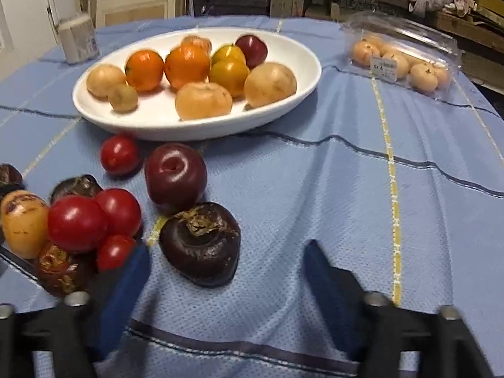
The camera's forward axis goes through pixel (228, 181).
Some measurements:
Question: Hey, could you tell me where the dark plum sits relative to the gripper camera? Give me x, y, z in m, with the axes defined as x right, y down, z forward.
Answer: (-0.027, 0.003, 0.151)

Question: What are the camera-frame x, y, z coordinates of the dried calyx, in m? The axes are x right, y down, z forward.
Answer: (-0.012, 0.034, 0.133)

